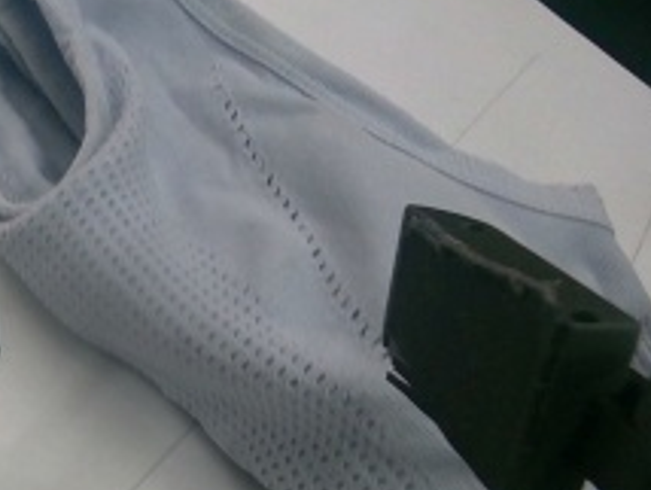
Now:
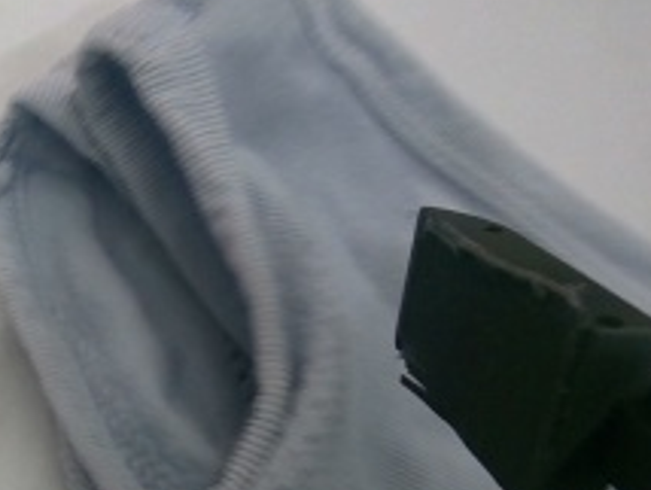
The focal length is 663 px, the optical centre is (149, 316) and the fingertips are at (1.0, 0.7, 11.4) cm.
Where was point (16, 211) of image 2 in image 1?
out of view
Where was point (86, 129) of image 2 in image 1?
out of view
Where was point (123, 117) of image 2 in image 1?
[18, 10]
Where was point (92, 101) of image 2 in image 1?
out of view
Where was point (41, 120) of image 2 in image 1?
out of view
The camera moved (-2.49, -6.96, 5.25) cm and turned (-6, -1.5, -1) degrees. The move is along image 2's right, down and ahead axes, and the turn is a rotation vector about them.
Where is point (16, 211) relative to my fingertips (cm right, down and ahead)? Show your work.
In image 1: out of view, so can't triangulate
Depth by eye: about 13.0 cm
Right of the camera = (x - centre x) * depth / focal length = (16 - 149) * 13.0 / 663 = -2.6 cm
Down from the camera = (y - centre y) * depth / focal length = (211 - 316) * 13.0 / 663 = -2.1 cm
From the fingertips = (right, down, depth) - fingertips = (-2.6, -2.1, 13.0) - (1.0, 0.7, 11.4) = (-3.6, -2.8, 1.6) cm
Between the fingers? no
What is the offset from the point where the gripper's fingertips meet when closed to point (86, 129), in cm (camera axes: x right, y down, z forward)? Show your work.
In image 1: out of view, so can't triangulate
Depth by eye: about 12.2 cm
Right of the camera = (x - centre x) * depth / focal length = (86 - 149) * 12.2 / 663 = -1.2 cm
Down from the camera = (y - centre y) * depth / focal length = (129 - 316) * 12.2 / 663 = -3.4 cm
From the fingertips = (right, down, depth) - fingertips = (-1.2, -3.4, 12.2) - (1.0, 0.7, 11.4) = (-2.2, -4.1, 0.8) cm
Between the fingers? no
